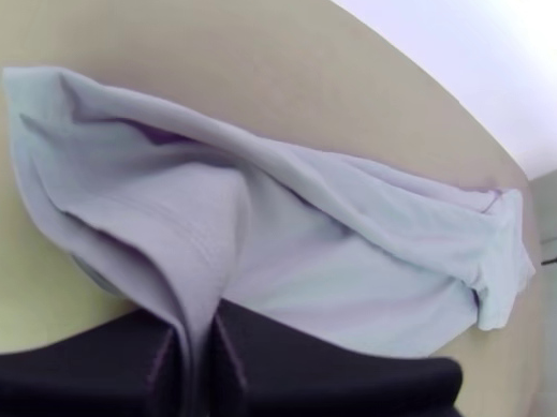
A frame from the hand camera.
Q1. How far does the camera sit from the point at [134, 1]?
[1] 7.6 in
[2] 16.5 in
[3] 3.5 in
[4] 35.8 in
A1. [1] 7.6 in

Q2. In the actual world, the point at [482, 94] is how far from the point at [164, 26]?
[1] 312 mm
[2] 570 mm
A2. [2] 570 mm

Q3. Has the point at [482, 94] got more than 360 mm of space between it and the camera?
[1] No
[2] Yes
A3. [2] Yes

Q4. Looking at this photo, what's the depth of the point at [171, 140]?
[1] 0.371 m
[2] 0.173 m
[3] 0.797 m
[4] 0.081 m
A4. [2] 0.173 m

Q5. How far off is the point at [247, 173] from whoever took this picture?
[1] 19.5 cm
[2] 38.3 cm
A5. [1] 19.5 cm

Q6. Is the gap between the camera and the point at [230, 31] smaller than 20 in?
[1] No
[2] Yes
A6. [2] Yes

